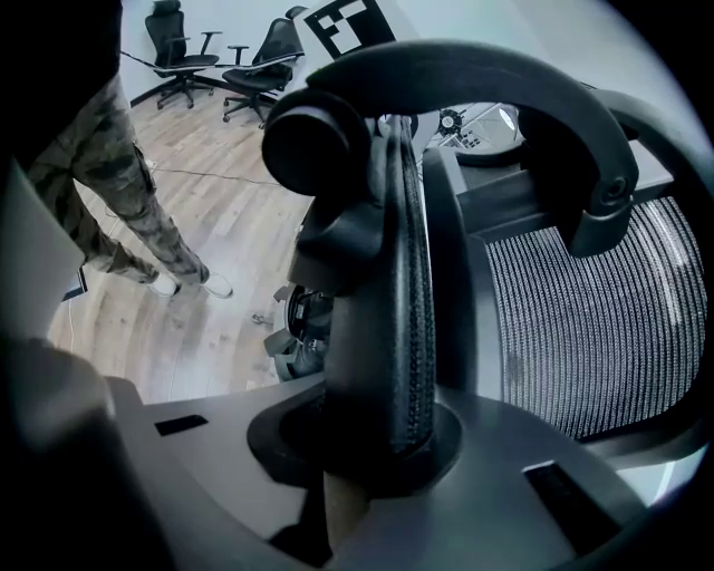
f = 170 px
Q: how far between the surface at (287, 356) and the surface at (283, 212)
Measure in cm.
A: 105.6 cm.
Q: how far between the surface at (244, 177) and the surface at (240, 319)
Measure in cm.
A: 102.0 cm.
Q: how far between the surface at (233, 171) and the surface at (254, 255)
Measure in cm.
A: 73.2 cm.
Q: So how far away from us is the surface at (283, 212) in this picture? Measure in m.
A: 1.110 m.
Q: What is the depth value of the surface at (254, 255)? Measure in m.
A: 0.939 m.
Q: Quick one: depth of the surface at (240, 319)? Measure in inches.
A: 31.8 in.
